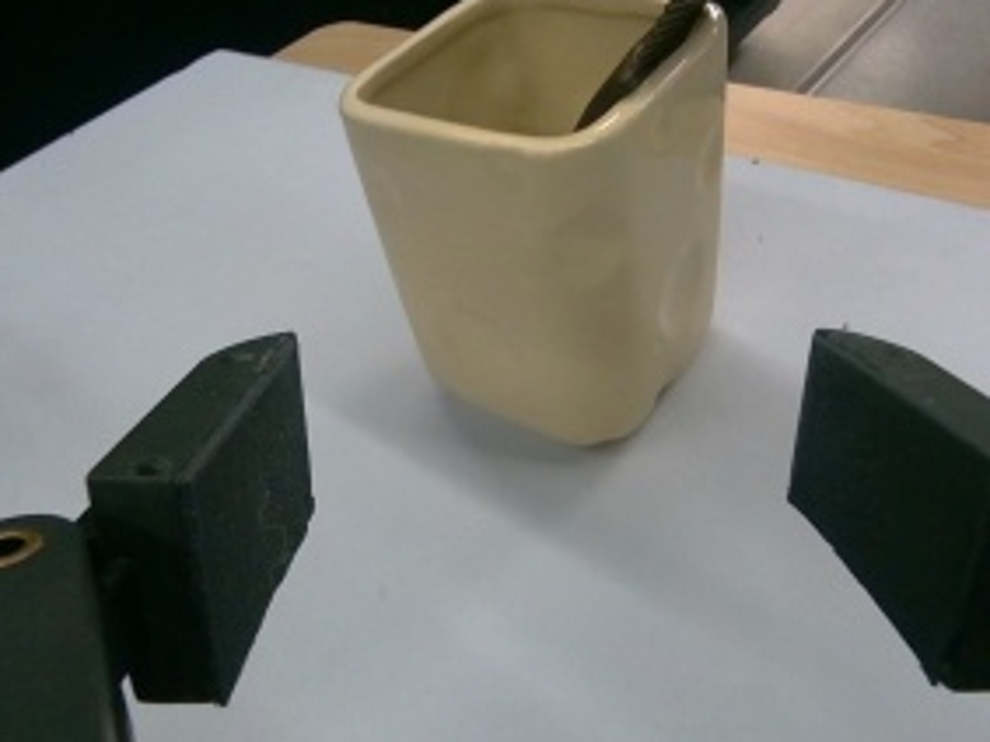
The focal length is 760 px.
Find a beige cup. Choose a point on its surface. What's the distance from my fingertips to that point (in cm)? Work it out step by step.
Where the fingertips would meet: pixel (559, 443), depth ≈ 11.2 cm
Beige cup: pixel (547, 218), depth ≈ 17.6 cm
Forward = object depth - fingertip depth = 17.6 - 11.2 = 6.4 cm
Right of the fingertips ≈ 0.2 cm
Down from the fingertips ≈ -4.8 cm
Total distance = √(forward² + right² + down²) = √(6.4² + 0.2² + (-4.8)²) = 8.0 cm
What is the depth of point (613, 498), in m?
0.23
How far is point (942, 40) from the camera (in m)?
1.73
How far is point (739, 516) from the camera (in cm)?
22.3
